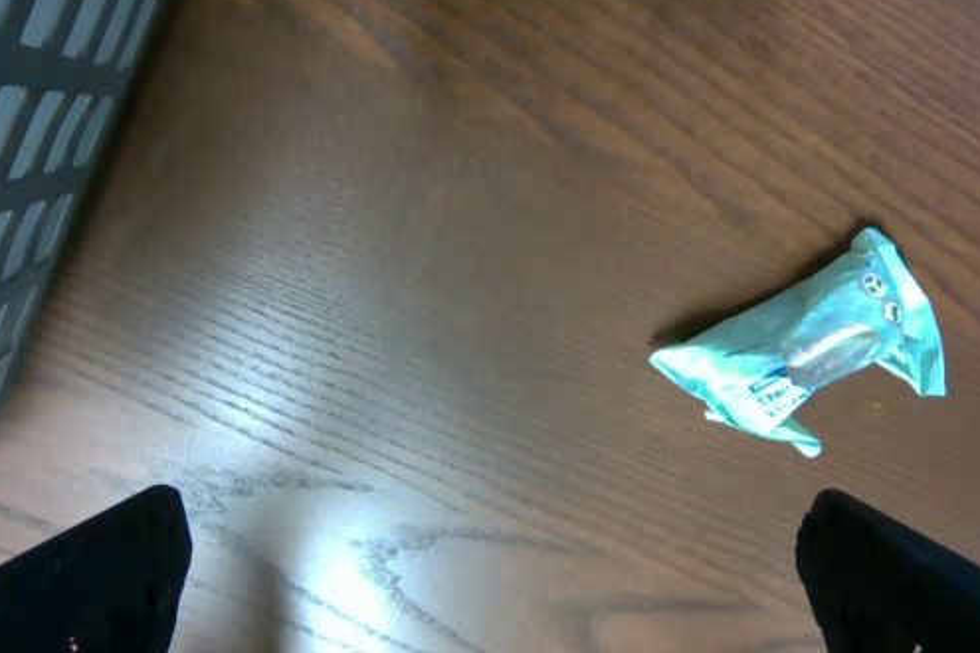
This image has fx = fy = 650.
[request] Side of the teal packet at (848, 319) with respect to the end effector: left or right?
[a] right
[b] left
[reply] [a] right
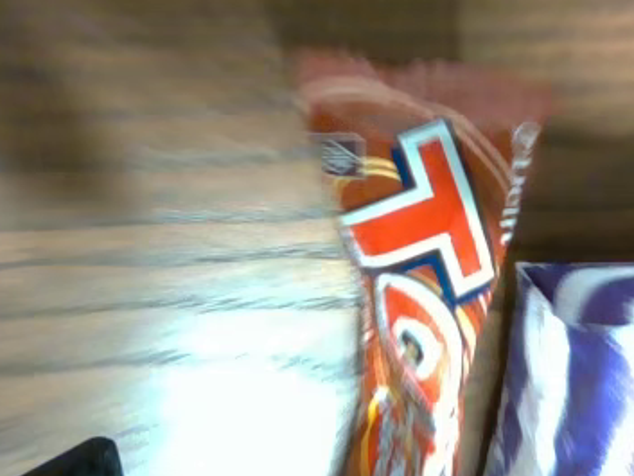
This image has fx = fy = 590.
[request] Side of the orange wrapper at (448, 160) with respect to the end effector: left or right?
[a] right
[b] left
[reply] [a] right
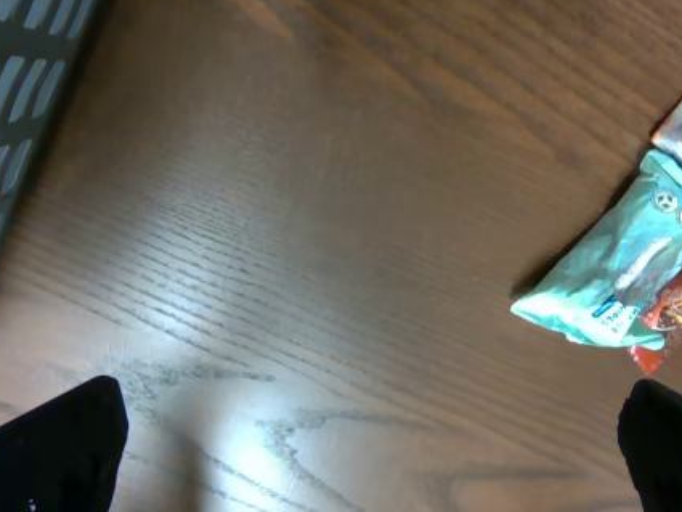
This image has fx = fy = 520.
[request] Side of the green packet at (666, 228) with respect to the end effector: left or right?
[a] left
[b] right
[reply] [b] right
